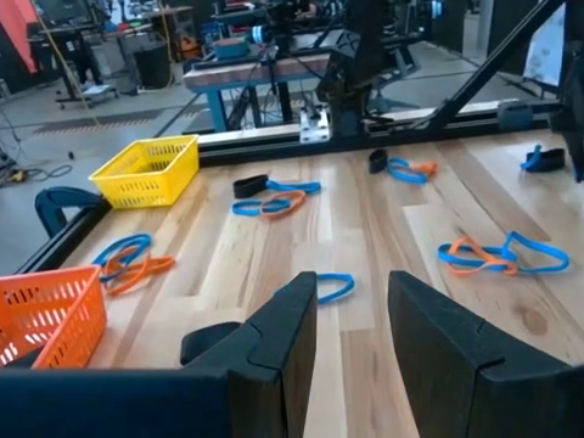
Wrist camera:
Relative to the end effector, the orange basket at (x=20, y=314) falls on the left.
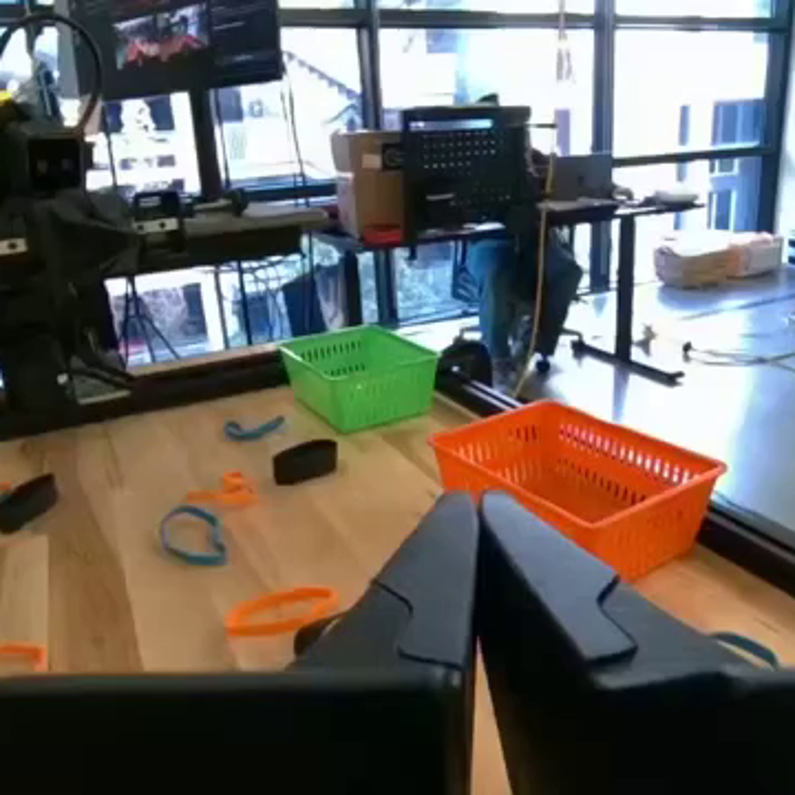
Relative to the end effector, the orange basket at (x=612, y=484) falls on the right.
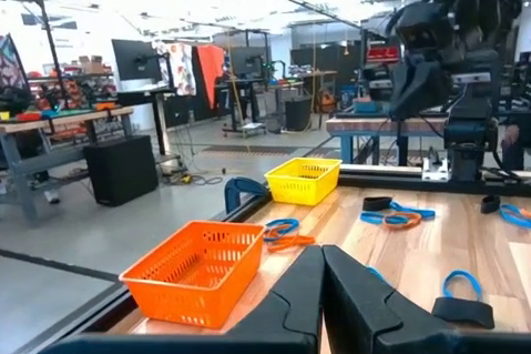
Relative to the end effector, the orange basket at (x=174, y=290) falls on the left.
